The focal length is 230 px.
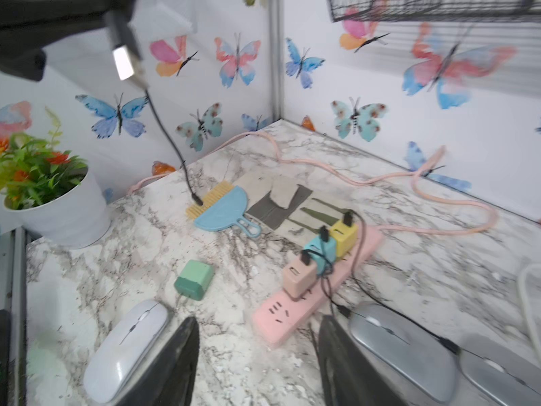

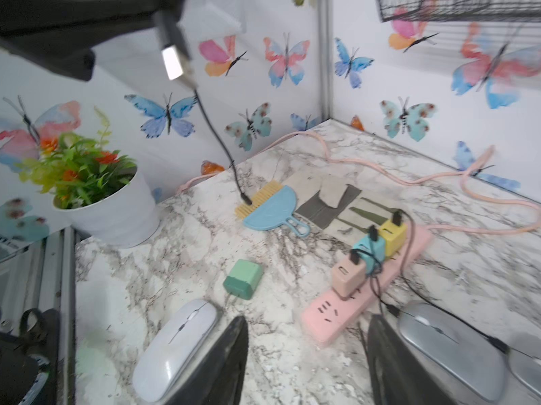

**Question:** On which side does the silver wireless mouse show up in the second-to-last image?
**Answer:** right

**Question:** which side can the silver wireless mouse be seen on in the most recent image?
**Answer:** right

